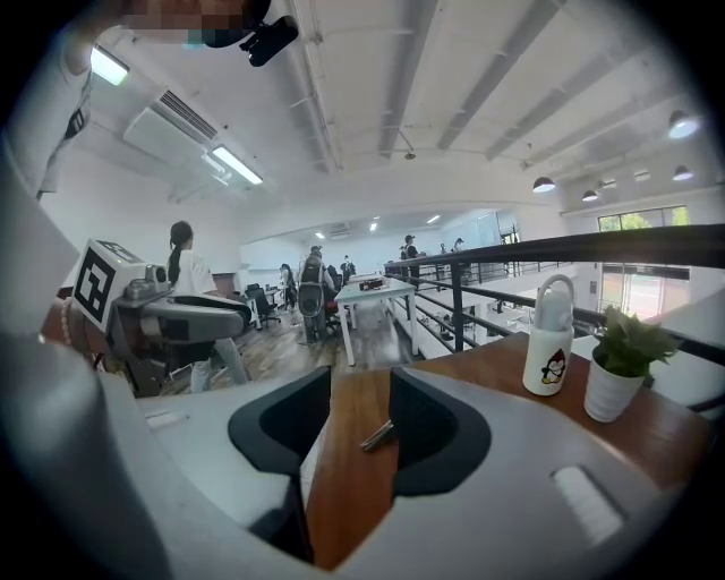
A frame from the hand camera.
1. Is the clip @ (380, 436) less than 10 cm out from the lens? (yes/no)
No.
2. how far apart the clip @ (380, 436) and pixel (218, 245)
441 cm.
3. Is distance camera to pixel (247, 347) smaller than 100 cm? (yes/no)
No.
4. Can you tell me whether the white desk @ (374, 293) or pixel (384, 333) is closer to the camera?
The white desk @ (374, 293).
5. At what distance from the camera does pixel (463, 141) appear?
288 cm.
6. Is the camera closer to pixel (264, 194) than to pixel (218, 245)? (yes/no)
No.
